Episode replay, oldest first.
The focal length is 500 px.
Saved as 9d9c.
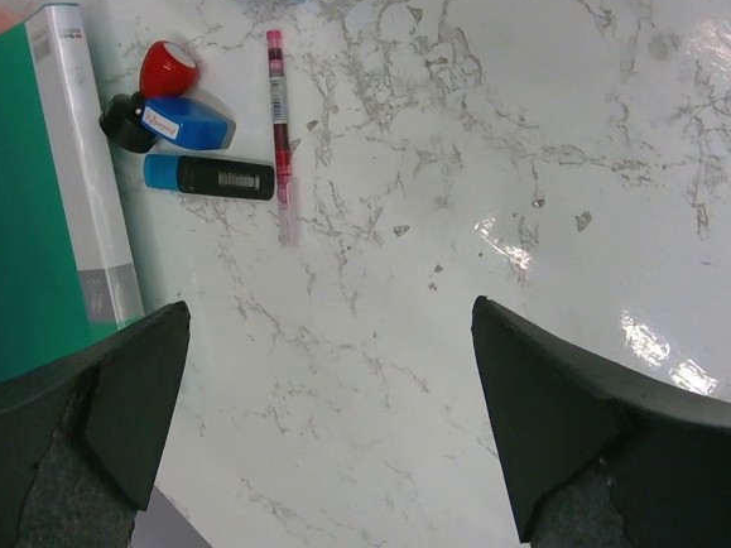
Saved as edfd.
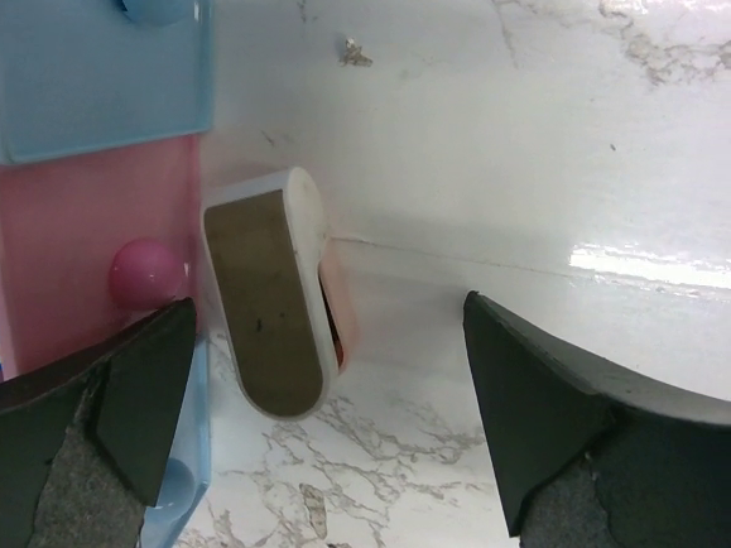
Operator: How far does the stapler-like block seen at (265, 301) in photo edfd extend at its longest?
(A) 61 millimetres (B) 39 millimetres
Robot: (A) 61 millimetres
